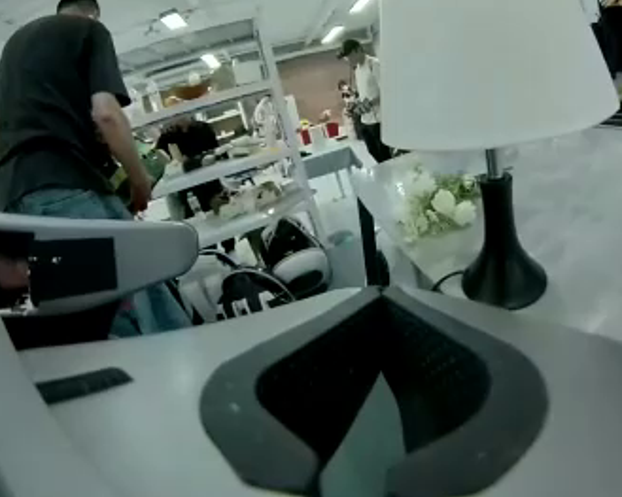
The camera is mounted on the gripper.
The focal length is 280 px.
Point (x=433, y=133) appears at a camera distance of 16 centimeters.
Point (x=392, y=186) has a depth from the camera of 68 centimeters.
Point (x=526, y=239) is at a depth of 34 centimeters.
